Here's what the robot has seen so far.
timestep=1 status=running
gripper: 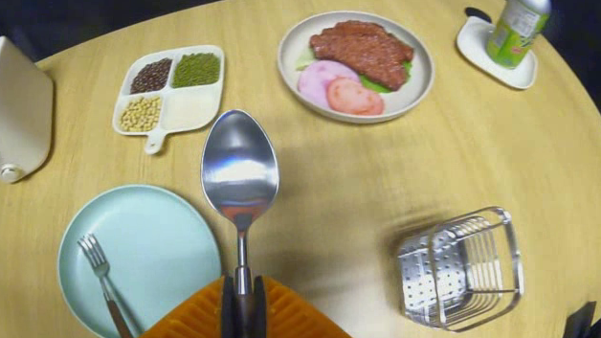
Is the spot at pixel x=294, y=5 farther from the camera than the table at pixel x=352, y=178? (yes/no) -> Yes
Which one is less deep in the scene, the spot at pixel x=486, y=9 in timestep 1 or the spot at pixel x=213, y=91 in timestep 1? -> The spot at pixel x=213, y=91 in timestep 1 is nearer the lens.
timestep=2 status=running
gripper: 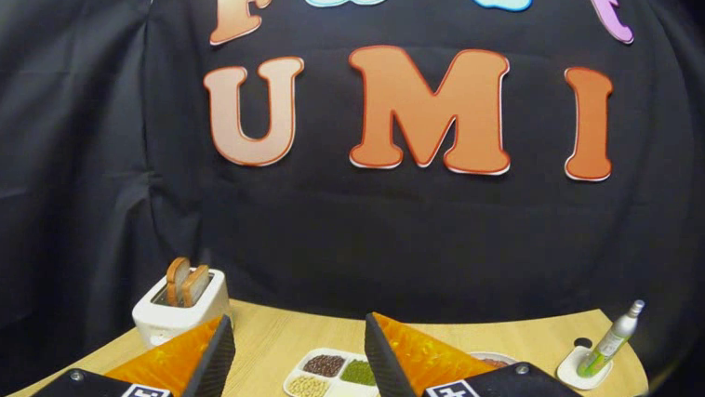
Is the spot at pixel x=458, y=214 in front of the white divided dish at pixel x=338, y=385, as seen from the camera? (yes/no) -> No
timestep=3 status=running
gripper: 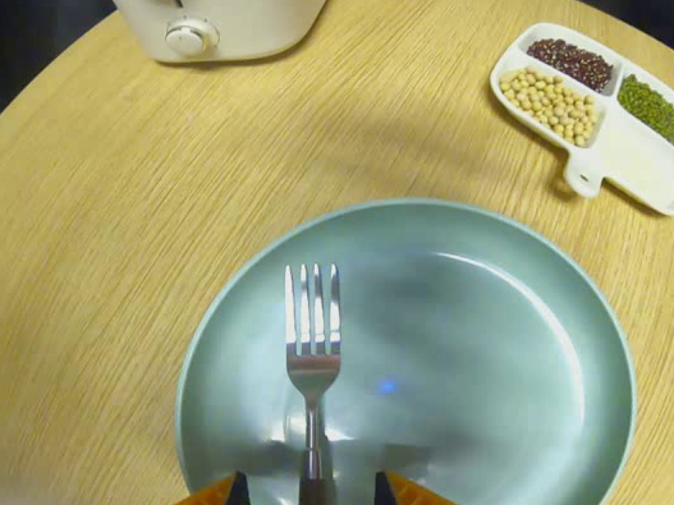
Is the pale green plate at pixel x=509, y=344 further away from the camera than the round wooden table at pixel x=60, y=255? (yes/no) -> No
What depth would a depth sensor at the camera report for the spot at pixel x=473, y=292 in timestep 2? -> It's roughly 69.7 centimetres from the lens.
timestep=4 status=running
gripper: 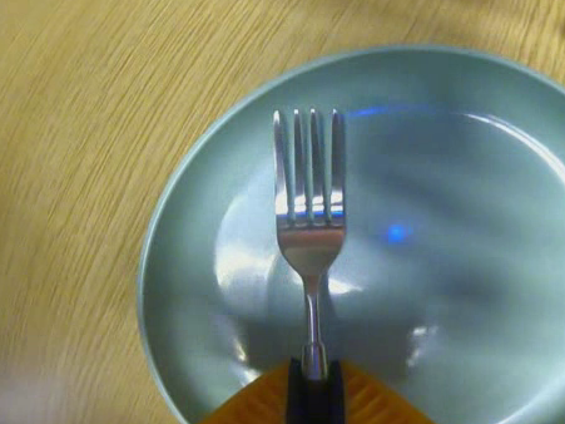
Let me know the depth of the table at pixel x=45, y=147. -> The depth is 20.7 centimetres.
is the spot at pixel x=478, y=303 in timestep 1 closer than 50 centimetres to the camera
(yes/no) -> Yes
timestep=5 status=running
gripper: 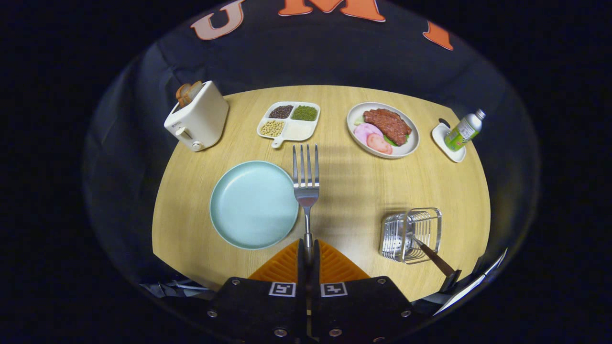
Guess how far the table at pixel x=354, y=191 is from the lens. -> Approximately 33.4 centimetres.
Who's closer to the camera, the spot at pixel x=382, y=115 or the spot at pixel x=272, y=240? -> Should be the spot at pixel x=272, y=240.
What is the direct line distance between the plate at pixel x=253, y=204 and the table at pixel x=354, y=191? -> Looks like 22.5 centimetres.
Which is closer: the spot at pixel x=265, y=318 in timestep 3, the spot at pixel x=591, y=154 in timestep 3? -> The spot at pixel x=265, y=318 in timestep 3, by the look of it.
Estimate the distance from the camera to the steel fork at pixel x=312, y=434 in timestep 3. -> It's about 17.1 centimetres away.
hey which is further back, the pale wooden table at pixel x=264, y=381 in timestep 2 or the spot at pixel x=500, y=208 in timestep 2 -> The spot at pixel x=500, y=208 in timestep 2 lies farther out.
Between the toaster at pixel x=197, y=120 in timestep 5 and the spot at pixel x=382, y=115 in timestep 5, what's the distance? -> approx 50.9 centimetres
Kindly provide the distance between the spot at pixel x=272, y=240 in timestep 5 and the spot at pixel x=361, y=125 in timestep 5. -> It comes to 38.4 centimetres.
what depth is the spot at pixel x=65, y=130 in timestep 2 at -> I'd estimate 54.0 centimetres.
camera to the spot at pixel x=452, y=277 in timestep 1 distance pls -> Maybe 29.3 centimetres.
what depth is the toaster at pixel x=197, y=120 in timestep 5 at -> 29.5 centimetres or so.
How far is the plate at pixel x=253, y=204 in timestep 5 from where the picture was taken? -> The depth is 32.8 centimetres.
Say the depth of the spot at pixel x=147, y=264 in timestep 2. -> Approximately 82.2 centimetres.
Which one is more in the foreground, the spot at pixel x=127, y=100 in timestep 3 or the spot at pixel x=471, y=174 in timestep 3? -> the spot at pixel x=471, y=174 in timestep 3
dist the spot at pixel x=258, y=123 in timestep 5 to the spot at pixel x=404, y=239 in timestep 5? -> Roughly 50.6 centimetres in a straight line.
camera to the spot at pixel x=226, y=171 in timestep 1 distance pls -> It's roughly 15.8 centimetres from the lens.
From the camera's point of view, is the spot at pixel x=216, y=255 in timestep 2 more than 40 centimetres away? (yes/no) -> Yes
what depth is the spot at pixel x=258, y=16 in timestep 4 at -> I'd estimate 18.8 centimetres.
